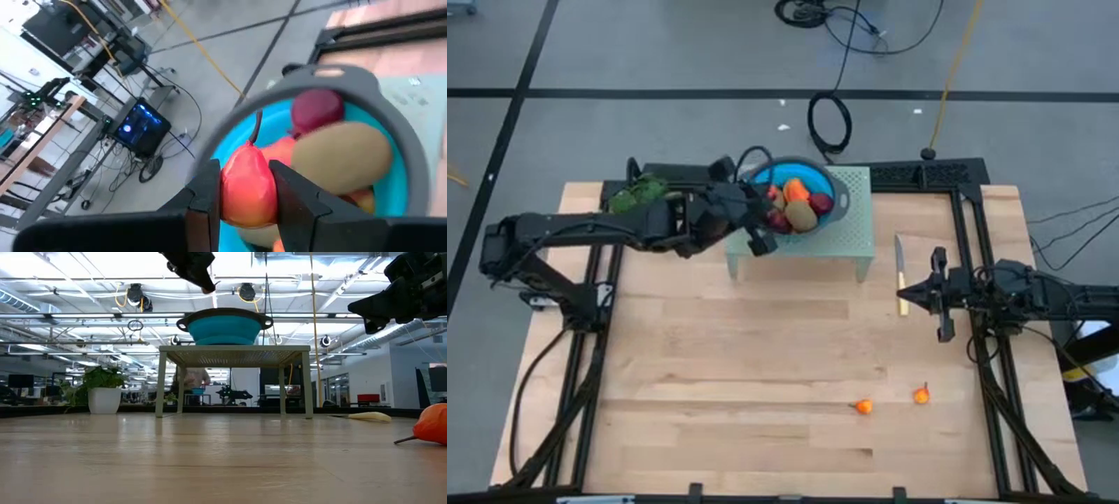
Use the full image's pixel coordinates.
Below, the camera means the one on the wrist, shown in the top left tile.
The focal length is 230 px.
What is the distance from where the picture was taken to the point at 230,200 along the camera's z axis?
0.287 feet

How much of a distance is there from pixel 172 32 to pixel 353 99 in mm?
4932

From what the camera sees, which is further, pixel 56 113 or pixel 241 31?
pixel 241 31

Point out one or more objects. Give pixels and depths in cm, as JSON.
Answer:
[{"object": "orange-red fruit", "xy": [246, 188], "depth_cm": 8.8}]

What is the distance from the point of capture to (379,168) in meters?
0.15

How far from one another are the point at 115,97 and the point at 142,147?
0.90m

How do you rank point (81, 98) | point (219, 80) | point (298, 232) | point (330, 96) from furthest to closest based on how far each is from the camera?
point (219, 80) > point (81, 98) > point (330, 96) > point (298, 232)

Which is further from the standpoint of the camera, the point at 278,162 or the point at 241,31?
the point at 241,31

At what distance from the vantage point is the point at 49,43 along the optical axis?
7.800 feet

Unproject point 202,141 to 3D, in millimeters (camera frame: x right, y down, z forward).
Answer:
(-214, 124, 2089)

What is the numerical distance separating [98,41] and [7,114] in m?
1.24

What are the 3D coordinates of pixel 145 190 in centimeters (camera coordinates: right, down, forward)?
(-76.2, 58.3, 213.2)

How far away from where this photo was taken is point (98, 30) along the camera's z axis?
233.6 cm

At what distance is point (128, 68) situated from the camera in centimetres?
278.8

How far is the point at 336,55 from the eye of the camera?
556 mm

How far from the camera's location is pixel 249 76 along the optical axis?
7.504 ft

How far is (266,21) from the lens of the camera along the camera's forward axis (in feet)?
9.20

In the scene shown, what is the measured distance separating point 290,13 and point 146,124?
202.0 cm
